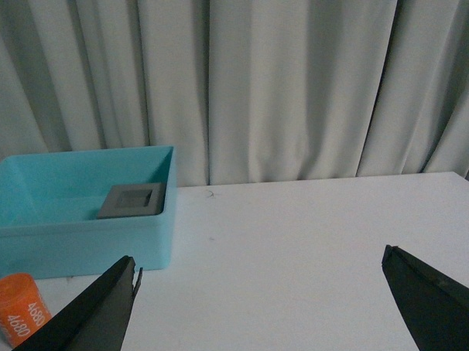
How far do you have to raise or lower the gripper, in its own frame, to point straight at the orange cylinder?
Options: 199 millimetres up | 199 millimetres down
199 millimetres down
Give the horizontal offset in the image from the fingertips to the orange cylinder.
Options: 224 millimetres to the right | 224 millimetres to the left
224 millimetres to the left
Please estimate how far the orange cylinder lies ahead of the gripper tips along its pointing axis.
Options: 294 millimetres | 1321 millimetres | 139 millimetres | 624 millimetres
139 millimetres
